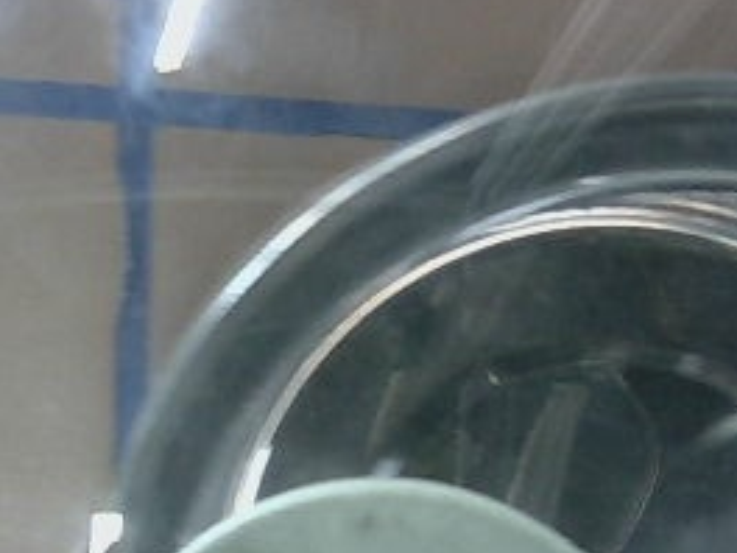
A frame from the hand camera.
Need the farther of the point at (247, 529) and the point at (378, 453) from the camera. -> the point at (378, 453)
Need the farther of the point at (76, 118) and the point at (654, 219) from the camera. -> the point at (76, 118)
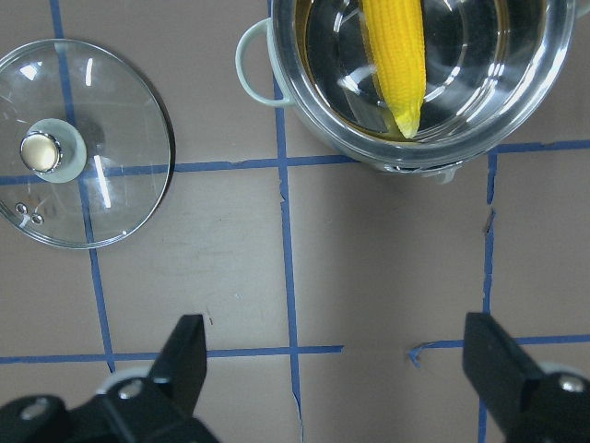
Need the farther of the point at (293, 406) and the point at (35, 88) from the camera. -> the point at (293, 406)
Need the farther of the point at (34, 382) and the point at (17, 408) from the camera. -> the point at (34, 382)
